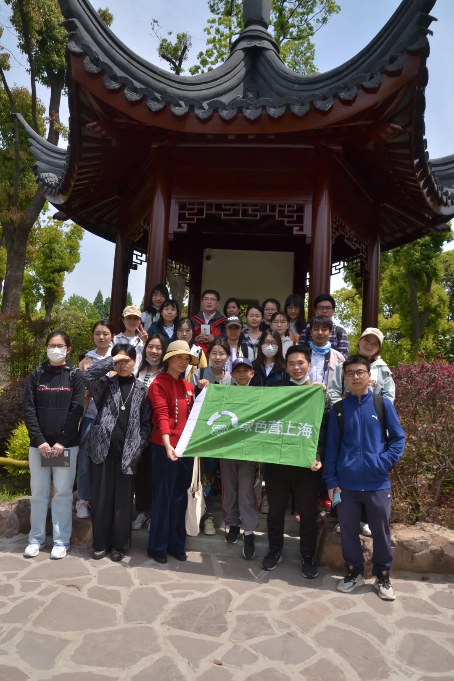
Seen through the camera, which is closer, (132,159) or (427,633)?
(427,633)

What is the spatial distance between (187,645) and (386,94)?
5.03 metres

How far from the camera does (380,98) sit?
188 inches

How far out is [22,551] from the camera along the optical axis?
4.49 metres

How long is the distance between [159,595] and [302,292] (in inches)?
290

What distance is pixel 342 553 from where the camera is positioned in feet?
13.3

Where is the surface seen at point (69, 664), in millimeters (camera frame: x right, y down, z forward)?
(-922, 1903, 2803)

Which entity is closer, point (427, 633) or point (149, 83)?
point (427, 633)

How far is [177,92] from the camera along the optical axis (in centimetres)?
681

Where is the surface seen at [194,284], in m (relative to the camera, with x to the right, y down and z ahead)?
(-0.69, -1.17, 10.05)

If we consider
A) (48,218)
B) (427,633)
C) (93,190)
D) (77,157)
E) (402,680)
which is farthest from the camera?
(48,218)

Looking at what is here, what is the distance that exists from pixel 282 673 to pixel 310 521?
4.95 ft

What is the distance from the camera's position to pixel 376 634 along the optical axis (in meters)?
3.28

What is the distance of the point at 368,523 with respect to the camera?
3.91 m

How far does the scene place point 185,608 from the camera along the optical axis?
3.52m

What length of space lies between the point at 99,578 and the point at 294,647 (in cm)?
171

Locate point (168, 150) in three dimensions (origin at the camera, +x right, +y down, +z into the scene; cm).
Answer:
(-76, -247, 620)

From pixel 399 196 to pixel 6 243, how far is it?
12292 mm

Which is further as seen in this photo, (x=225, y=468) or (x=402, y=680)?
(x=225, y=468)

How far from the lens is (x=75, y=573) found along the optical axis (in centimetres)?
400

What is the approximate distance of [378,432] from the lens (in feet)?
12.8

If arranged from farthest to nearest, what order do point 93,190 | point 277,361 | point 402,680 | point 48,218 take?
1. point 48,218
2. point 93,190
3. point 277,361
4. point 402,680

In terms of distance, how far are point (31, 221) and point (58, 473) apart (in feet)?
38.6
